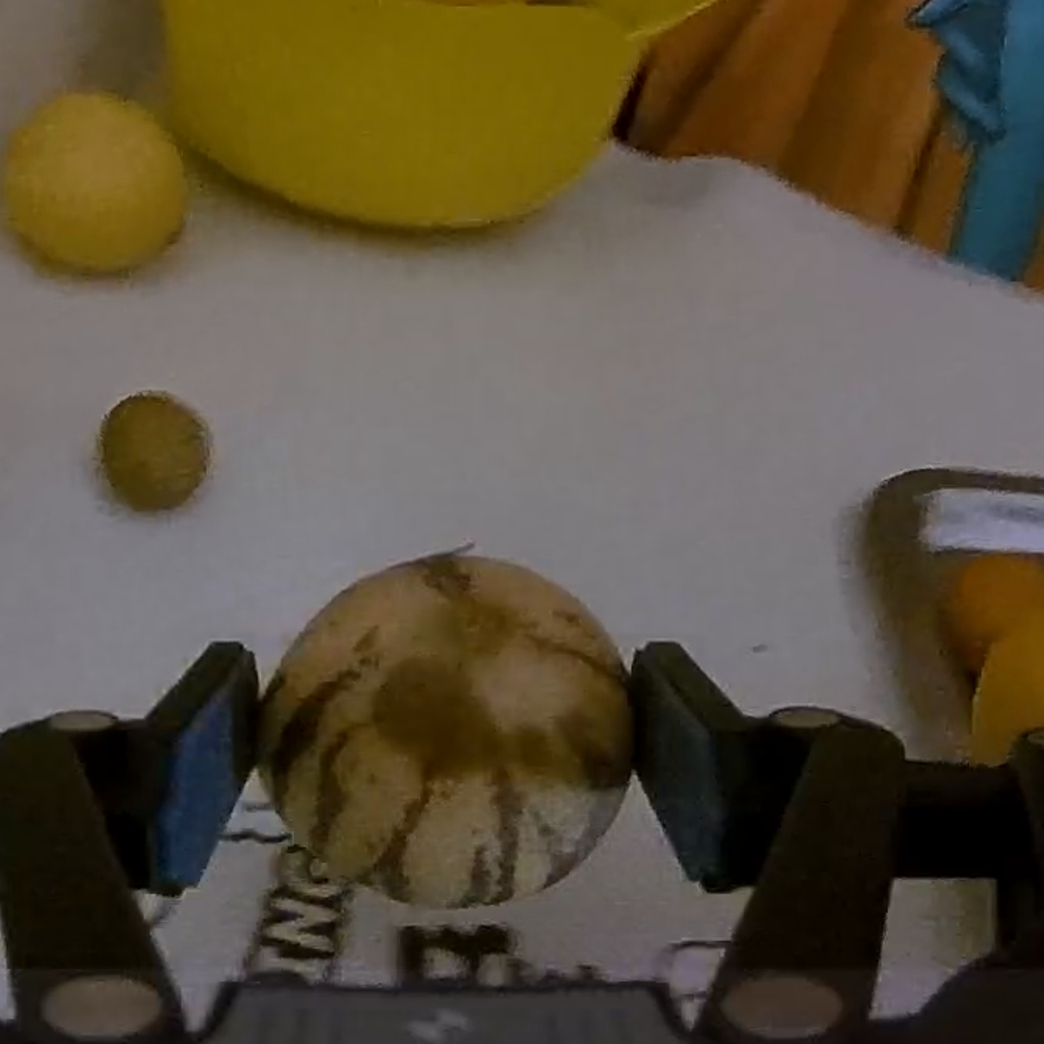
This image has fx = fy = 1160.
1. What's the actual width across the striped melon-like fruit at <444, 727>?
Around 4.7 centimetres across.
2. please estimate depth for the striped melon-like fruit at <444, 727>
It's 13.6 centimetres away.
